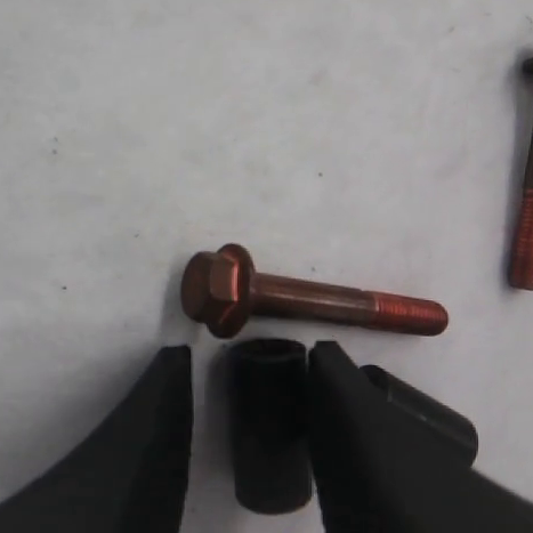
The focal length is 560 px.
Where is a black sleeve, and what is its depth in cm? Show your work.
Location: (269, 424)
Edges: (228, 427), (305, 425)
Apparent size = sqrt((305 - 228)^2 + (427 - 425)^2) = 77 px
Real size ≈ 1.7 cm
Depth = focal length * real size / apparent size = 560 * 1.7 / 77 = 12.4 cm
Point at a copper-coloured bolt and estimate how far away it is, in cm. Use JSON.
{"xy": [315, 301], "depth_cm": 12.9}
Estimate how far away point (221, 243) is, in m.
0.129
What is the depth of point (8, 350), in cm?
11.1
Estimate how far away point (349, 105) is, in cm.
14.1
